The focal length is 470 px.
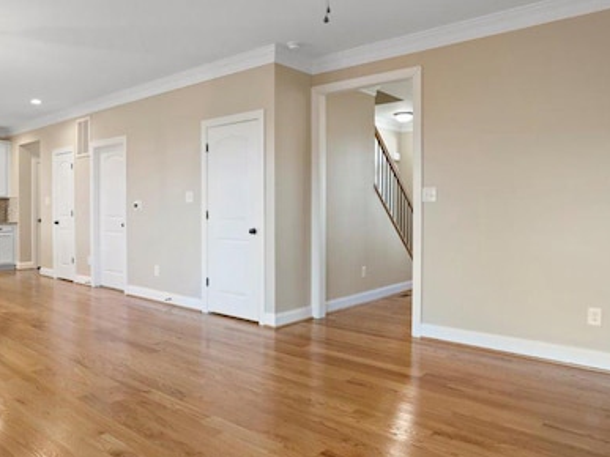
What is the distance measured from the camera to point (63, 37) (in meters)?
4.09

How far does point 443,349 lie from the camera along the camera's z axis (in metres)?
4.11

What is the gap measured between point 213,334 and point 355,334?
1.31 metres

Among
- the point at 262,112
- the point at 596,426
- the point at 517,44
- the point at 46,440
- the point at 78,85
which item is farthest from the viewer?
the point at 78,85

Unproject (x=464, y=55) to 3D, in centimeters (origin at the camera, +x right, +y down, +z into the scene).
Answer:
(132, -147, 420)

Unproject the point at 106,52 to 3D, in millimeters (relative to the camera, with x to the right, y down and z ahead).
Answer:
(-2009, -1774, 4558)

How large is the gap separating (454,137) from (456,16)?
97cm

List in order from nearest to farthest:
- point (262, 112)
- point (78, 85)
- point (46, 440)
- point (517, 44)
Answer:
1. point (46, 440)
2. point (517, 44)
3. point (262, 112)
4. point (78, 85)

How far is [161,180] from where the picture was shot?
5675 millimetres

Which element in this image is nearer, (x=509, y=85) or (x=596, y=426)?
(x=596, y=426)

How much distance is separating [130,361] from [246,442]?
1.52 m

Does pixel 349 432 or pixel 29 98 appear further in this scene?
pixel 29 98

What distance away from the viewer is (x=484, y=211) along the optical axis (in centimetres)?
413

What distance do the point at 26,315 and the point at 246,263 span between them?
2453mm

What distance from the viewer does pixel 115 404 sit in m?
2.71

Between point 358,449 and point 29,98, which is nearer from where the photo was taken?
point 358,449

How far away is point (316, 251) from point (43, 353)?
9.02 feet

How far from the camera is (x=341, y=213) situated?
5583 mm

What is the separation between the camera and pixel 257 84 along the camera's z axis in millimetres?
4735

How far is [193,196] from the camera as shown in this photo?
17.5ft

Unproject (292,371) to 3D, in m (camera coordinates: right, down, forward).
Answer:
(-0.11, 1.02, 3.43)

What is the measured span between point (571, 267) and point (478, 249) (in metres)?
0.66

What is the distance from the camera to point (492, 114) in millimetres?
4079
